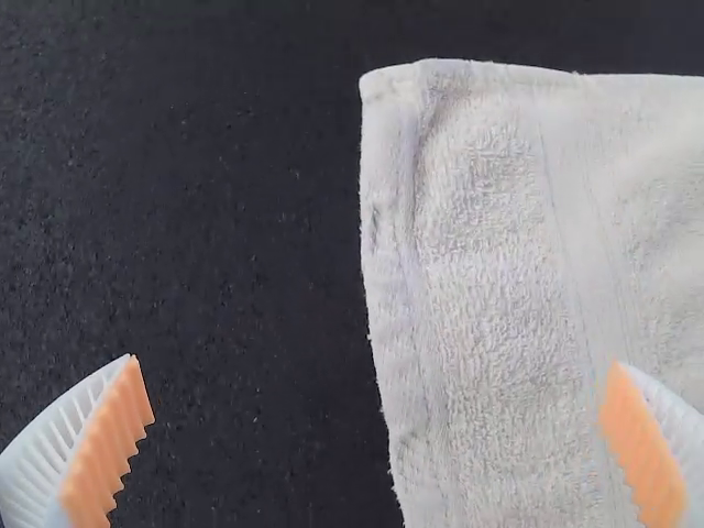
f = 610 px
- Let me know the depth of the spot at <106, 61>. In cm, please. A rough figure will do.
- About 21 centimeters.
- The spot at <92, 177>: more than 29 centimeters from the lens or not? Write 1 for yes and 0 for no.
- 0
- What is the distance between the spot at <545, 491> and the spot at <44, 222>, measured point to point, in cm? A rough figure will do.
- Estimated: 19 centimeters.
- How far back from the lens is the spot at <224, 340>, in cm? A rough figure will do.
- The depth is 18 centimeters.
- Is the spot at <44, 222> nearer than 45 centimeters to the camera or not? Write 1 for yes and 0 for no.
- 1
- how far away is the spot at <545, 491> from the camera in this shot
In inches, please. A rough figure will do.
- Roughly 7 inches from the viewpoint.
